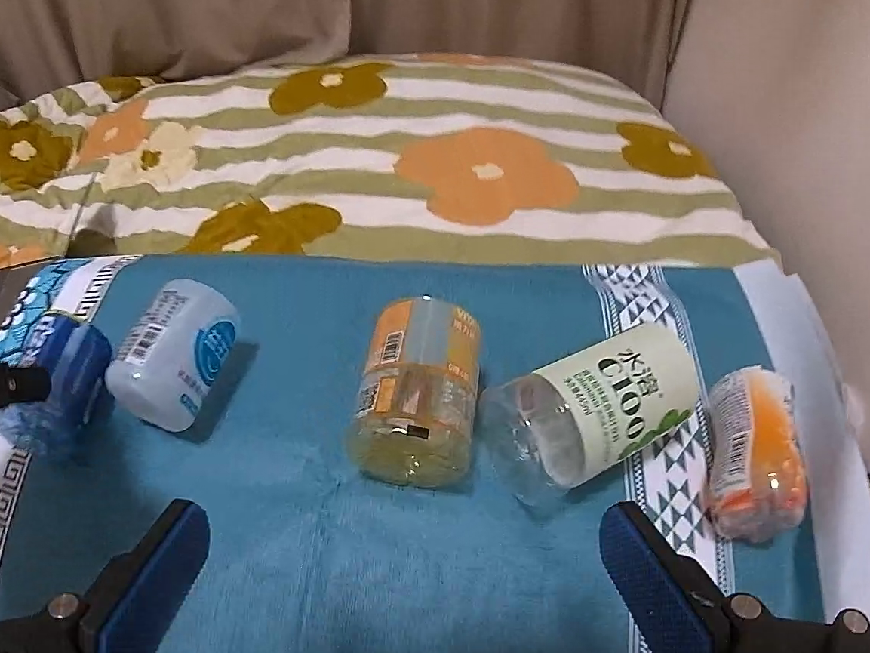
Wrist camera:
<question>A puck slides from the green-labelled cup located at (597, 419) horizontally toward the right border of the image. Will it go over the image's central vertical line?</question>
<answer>no</answer>
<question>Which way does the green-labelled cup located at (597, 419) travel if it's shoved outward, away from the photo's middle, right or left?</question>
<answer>right</answer>
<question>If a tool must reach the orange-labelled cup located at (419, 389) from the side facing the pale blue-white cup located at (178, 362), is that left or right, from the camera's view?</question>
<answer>left</answer>
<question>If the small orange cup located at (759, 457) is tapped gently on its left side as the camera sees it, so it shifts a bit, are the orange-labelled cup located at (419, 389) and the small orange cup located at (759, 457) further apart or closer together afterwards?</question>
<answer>further apart</answer>
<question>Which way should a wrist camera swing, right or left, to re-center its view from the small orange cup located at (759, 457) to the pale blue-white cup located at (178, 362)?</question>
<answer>left</answer>
